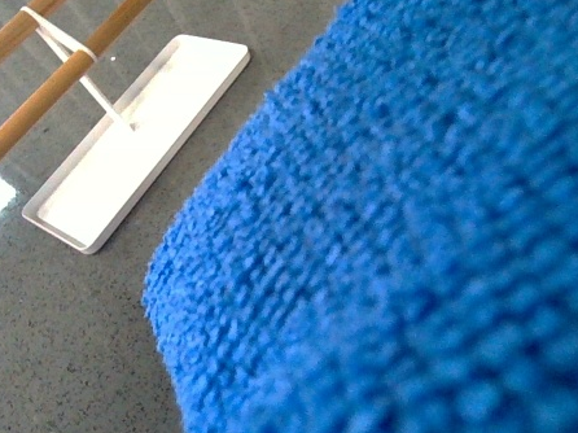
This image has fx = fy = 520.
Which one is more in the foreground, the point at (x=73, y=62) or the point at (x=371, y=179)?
The point at (x=371, y=179)
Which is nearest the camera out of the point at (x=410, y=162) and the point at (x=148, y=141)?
The point at (x=410, y=162)
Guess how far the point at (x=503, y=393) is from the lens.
4.4 cm
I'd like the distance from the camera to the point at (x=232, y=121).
47.5 cm
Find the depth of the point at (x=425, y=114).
6.7 cm
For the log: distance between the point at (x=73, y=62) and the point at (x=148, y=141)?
11.2 cm
